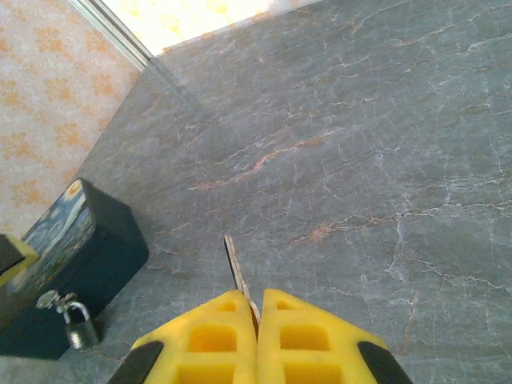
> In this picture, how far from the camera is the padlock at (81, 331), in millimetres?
314 millimetres
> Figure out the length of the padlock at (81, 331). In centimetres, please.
5.0 centimetres
